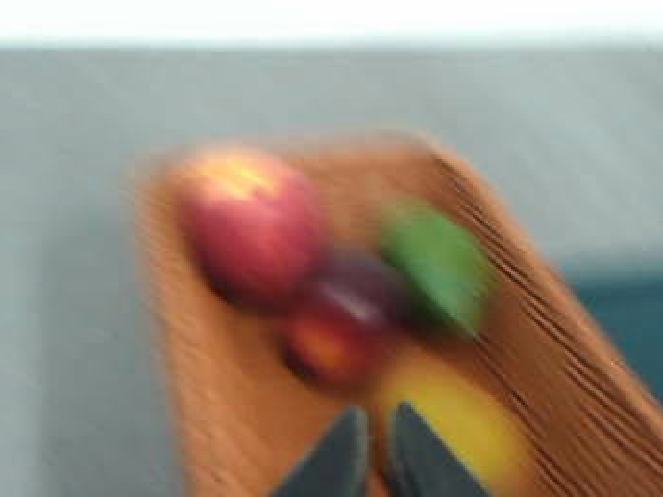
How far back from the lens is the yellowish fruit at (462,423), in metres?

about 0.35 metres

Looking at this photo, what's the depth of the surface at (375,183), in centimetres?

about 52 centimetres

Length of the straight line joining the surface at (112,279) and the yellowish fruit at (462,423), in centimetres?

about 24 centimetres

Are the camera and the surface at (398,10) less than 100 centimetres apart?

yep

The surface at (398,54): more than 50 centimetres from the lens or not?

yep

